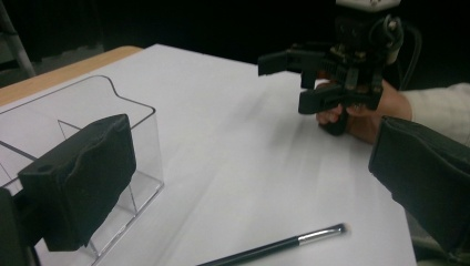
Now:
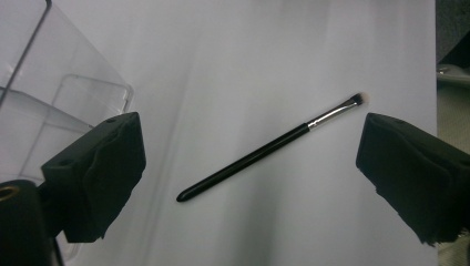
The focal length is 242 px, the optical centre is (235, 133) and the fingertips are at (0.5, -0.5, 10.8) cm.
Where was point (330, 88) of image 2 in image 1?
[319, 214]
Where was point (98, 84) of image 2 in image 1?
[140, 175]
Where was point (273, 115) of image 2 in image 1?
[270, 226]
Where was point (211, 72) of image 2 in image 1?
[226, 186]
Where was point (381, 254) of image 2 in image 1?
out of view
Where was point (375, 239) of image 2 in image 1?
out of view
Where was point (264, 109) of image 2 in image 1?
[263, 219]
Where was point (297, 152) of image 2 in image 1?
[288, 260]
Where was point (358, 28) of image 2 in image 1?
[341, 179]
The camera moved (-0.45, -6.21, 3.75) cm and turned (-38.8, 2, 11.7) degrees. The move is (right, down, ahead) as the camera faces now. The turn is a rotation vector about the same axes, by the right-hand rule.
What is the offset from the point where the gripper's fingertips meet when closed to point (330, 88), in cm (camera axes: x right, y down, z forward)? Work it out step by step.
Match in image 1: (319, 214)
Lens distortion: small
Without the rotation = (319, 214) rotated by (38.8, -2, -11.7) degrees = (309, 26)
Parallax in y = 26 - 88 = -62 px
Pixels from centre = 26 - 133 = -107 px
Depth = (focal length × move down - pixels from centre × move ahead) / parallax = (242 × (-6.21) - (-107) × 3.75) / (-62) = (-1502.82 - (-401.25)) / (-62) = -1101.57 / (-62) = 17.8 cm
Right of the camera ≈ 7.1 cm
Down from the camera ≈ -3.3 cm
From the fingertips = (right, down, depth) - fingertips = (7.1, -3.3, 17.8) - (0.5, -0.5, 10.8) = (6.6, -2.8, 7.0) cm
Is that point where the fingertips would close? no
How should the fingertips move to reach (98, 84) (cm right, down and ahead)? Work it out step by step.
Match in image 1: (140, 175)
Lens distortion: small
Without the rotation = (140, 175) rotated by (38.8, -2, -11.7) degrees = (114, 23)
Parallax in y = 23 - 84 = -61 px
Pixels from centre = 23 - 133 = -110 px
Depth = (focal length × move down - pixels from centre × move ahead) / parallax = (242 × (-6.21) - (-110) × 3.75) / (-61) = (-1502.82 - (-412.5)) / (-61) = -1090.32 / (-61) = 17.9 cm
Right of the camera ≈ -10.3 cm
Down from the camera ≈ -3.6 cm
From the fingertips = (right, down, depth) - fingertips = (-10.3, -3.6, 17.9) - (0.5, -0.5, 10.8) = (-10.8, -3.1, 7.1) cm
Is that point where the fingertips would close? no
